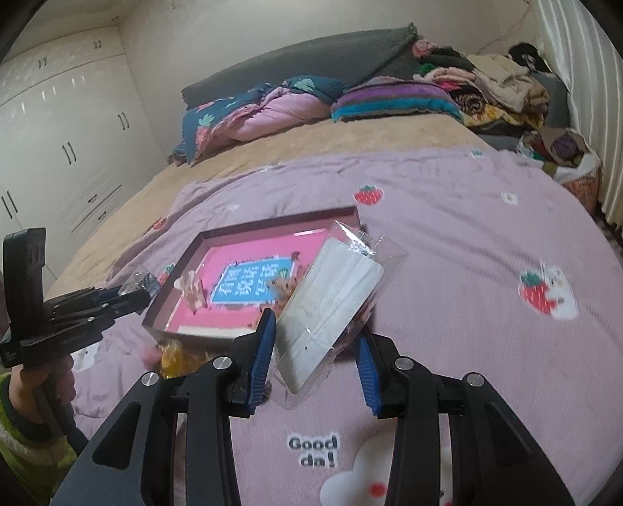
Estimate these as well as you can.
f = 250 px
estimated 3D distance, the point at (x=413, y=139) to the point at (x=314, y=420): 787 millimeters
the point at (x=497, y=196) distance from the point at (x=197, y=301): 537 millimeters
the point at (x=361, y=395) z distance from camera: 195 millimeters
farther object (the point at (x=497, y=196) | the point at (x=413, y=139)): the point at (x=413, y=139)
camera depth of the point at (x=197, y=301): 333 millimeters
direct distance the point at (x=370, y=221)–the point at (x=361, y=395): 274 millimeters
